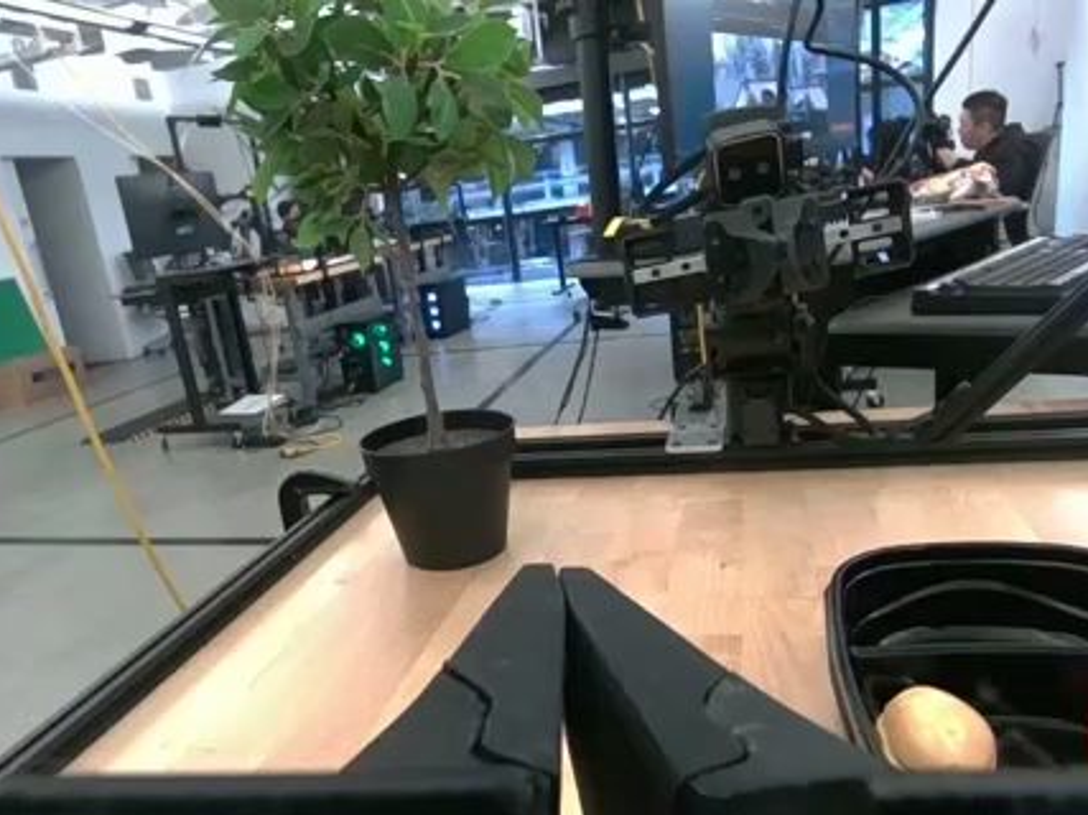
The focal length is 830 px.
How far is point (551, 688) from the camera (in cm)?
7.3
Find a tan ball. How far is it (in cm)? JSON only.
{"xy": [933, 729], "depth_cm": 32.3}
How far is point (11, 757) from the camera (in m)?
0.43
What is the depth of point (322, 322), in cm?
525.4
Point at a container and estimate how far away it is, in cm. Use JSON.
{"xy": [1045, 612], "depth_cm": 39.9}
